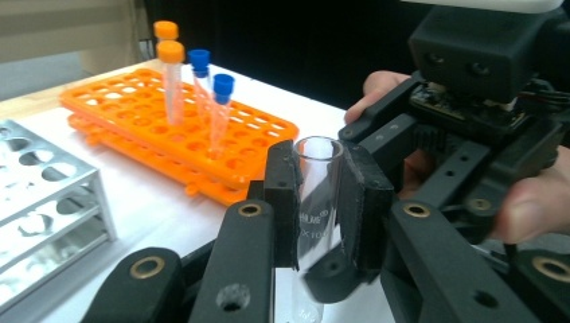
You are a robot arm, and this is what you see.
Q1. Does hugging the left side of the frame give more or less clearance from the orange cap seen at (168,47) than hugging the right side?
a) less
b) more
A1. a

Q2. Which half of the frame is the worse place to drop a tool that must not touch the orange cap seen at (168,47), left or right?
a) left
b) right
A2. a

